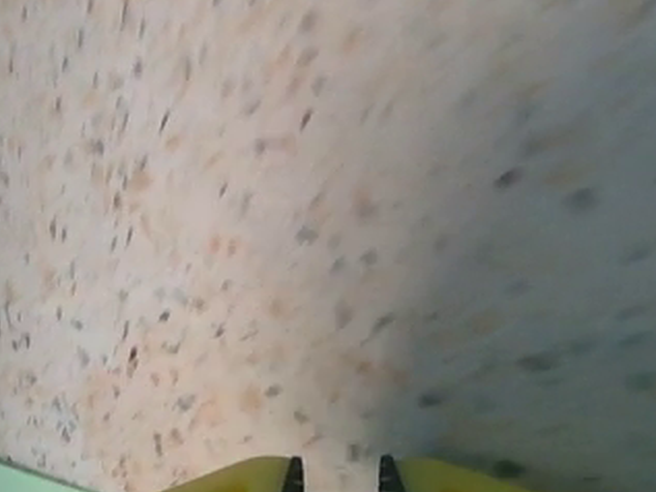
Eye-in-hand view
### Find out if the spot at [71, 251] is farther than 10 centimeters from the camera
yep

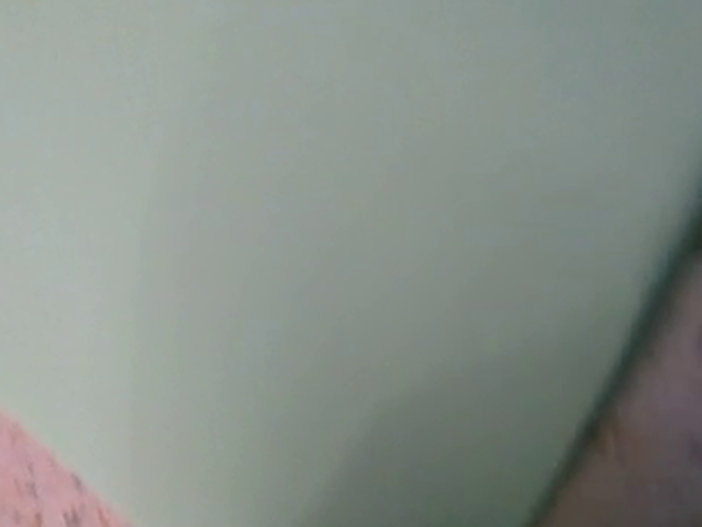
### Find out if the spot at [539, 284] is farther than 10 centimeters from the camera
nope

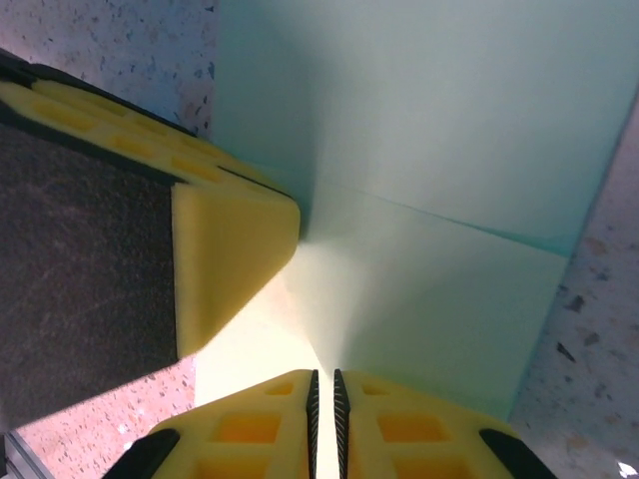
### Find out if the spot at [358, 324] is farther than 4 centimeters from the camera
yep

